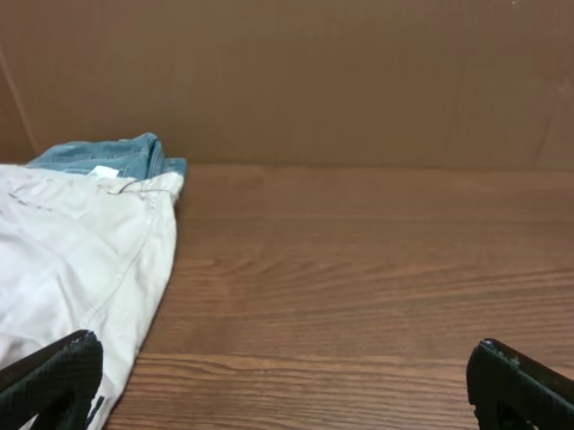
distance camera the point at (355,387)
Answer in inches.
The camera is 11.0 in from the point at (355,387).
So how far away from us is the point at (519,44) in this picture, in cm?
Its depth is about 52.5 cm.
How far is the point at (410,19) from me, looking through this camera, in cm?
That's 51.9 cm.
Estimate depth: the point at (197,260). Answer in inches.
Roughly 16.2 in.
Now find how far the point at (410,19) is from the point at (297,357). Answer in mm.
Straight line: 461 mm.
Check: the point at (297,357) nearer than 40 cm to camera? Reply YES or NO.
YES
